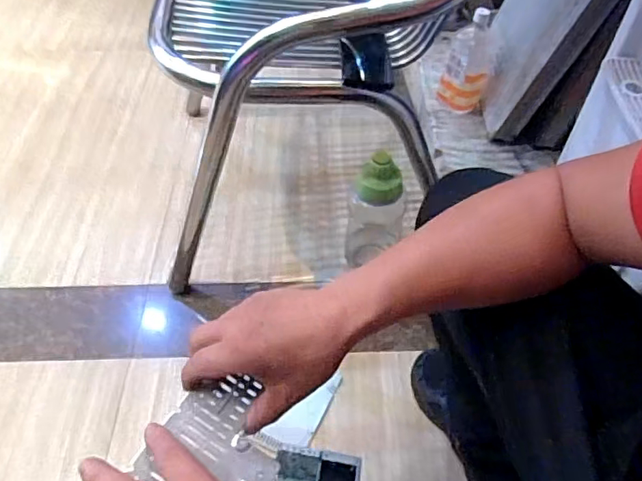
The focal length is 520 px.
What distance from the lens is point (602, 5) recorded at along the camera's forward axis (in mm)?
871

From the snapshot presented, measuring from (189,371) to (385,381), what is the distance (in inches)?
20.88

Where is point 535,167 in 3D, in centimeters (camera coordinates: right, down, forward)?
(46.3, -15.8, 109.9)

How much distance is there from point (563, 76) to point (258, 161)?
26.29 inches

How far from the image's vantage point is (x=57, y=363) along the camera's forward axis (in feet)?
3.043

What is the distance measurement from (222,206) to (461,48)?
24.13 inches

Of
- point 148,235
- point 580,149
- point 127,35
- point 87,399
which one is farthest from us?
point 127,35

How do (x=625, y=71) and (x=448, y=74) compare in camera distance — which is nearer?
(x=625, y=71)

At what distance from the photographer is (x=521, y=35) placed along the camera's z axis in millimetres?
1113

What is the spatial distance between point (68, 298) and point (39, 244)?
14.7cm

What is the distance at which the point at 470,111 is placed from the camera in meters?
1.201

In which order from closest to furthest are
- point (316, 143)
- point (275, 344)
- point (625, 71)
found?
1. point (275, 344)
2. point (625, 71)
3. point (316, 143)

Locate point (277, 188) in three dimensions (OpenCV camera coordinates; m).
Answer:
(-0.097, -0.117, 1.171)

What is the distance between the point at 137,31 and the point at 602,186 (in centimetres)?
156.6

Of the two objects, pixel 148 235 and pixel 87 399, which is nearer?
pixel 87 399

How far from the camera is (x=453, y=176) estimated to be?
1.857 feet

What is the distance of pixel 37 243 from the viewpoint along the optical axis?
3.475ft

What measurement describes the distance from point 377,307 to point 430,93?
97.2cm

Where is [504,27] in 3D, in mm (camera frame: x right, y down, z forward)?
(411, -476, 1138)

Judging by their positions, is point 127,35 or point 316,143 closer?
point 316,143

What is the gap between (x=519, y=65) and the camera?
1.116m

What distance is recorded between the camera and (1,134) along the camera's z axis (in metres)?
1.307

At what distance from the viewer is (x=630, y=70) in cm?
61.4
